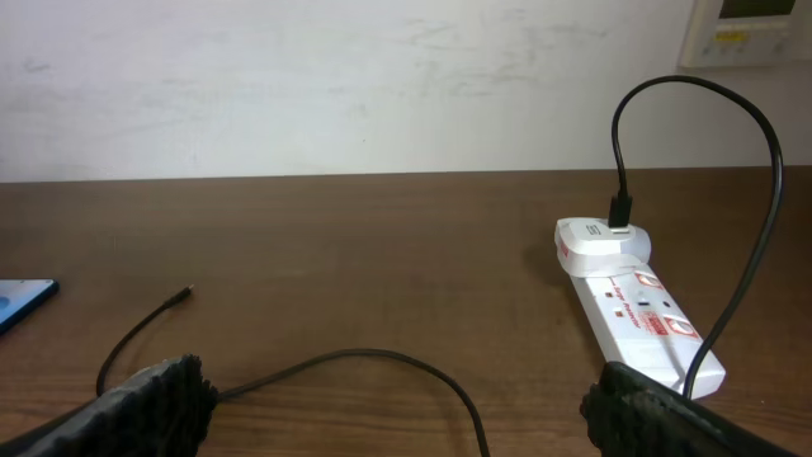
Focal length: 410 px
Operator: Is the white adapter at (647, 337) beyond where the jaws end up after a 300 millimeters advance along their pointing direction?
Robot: No.
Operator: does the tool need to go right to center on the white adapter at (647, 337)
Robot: Yes.
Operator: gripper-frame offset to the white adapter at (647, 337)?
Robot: Right by 171 millimeters; down by 118 millimeters; forward by 159 millimeters.
